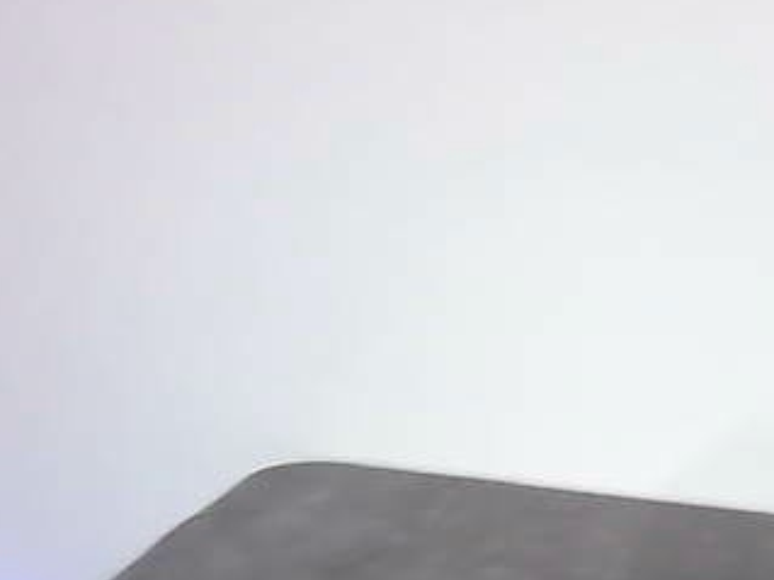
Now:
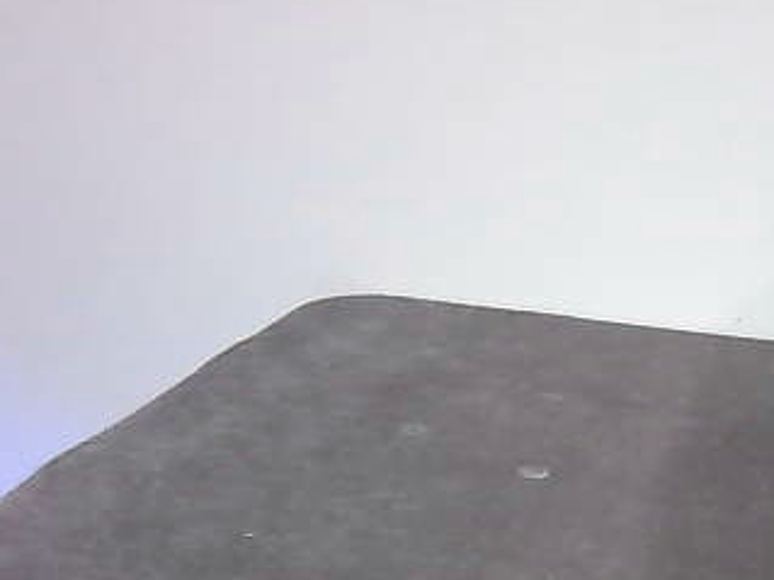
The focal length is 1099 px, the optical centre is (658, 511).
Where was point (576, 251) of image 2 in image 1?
[518, 424]
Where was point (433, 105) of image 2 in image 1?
[382, 291]
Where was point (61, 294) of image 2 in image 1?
[9, 460]
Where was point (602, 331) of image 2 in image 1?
[543, 498]
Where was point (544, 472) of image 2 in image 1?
out of view
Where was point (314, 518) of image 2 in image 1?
out of view
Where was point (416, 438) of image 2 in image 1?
out of view
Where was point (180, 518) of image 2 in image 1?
out of view
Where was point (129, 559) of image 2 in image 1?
out of view
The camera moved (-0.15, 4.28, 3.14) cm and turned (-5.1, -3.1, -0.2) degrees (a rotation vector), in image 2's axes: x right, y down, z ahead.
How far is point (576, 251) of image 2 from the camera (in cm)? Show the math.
In image 1: (518, 424)
Lens distortion: small
With the camera's turn undone = (518, 424) rotated by (5.1, 3.1, 0.2) degrees = (577, 325)
Shift in y = 325 - 251 = 74 px
Pixels from centre = 325 - 511 = -186 px
Depth = (focal length × move down - pixels from centre × move ahead) / shift = (1099 × 4.28 - (-186) × 3.14) / 74 = (4703.72 - (-584.04)) / 74 = 5287.76 / 74 = 71.5 cm
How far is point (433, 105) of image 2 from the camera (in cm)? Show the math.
In image 1: (382, 291)
Lens distortion: small
With the camera's turn undone = (382, 291) rotated by (5.1, 3.1, 0.2) degrees = (440, 190)
Shift in y = 190 - 105 = 85 px
Pixels from centre = 190 - 511 = -321 px
Depth = (focal length × move down - pixels from centre × move ahead) / shift = (1099 × 4.28 - (-321) × 3.14) / 85 = (4703.72 - (-1007.94)) / 85 = 5711.66 / 85 = 67.2 cm
